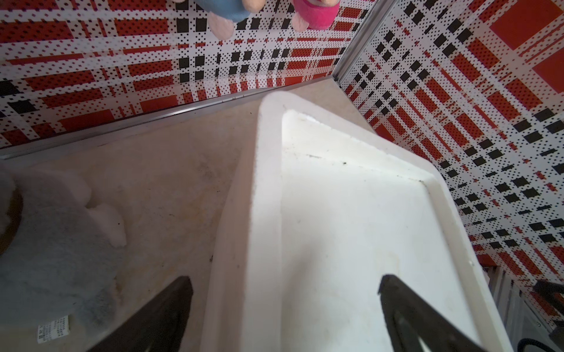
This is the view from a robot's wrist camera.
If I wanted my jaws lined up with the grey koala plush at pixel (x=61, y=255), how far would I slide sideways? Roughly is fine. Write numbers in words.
Left twenty-one centimetres
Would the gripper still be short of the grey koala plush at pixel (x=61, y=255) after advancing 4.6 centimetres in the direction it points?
Yes
